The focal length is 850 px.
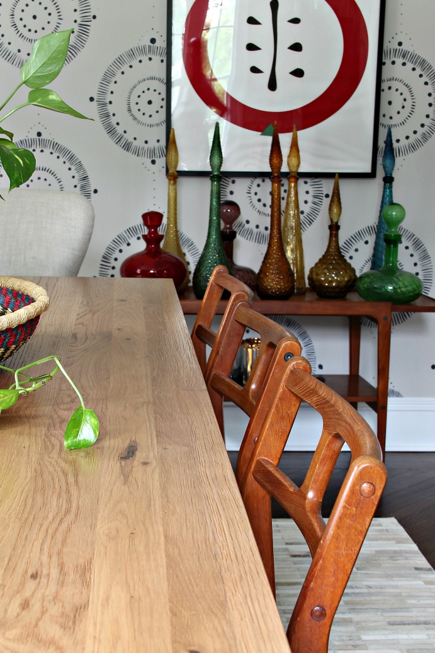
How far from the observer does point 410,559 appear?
7.73 ft

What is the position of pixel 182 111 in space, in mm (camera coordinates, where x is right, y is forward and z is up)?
(-130, 3173, 783)

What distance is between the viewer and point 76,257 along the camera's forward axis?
7.52 ft

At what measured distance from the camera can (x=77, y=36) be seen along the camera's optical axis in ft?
10.3

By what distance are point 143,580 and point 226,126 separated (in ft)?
8.99

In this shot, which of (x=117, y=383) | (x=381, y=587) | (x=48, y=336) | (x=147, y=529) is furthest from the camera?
(x=381, y=587)

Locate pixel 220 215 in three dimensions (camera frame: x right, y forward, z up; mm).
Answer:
(10, 3075, 395)

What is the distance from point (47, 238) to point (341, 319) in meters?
1.46

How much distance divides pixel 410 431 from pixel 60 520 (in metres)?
2.86

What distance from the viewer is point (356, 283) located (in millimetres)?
3113

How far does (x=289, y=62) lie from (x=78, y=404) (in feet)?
7.89

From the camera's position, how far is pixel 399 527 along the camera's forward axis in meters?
2.59

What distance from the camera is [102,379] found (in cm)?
120

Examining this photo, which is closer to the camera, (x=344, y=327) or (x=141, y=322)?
(x=141, y=322)

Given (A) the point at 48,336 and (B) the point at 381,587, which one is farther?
(B) the point at 381,587

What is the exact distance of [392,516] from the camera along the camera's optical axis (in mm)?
2724

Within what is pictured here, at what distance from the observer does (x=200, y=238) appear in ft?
10.9

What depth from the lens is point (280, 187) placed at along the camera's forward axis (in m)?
3.00

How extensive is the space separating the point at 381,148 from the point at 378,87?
22 cm

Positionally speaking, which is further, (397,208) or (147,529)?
(397,208)

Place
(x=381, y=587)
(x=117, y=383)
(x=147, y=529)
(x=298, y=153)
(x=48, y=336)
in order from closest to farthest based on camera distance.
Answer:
1. (x=147, y=529)
2. (x=117, y=383)
3. (x=48, y=336)
4. (x=381, y=587)
5. (x=298, y=153)

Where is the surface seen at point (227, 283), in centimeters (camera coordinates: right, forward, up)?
(2, 172, 8)

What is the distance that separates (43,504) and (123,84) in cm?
264
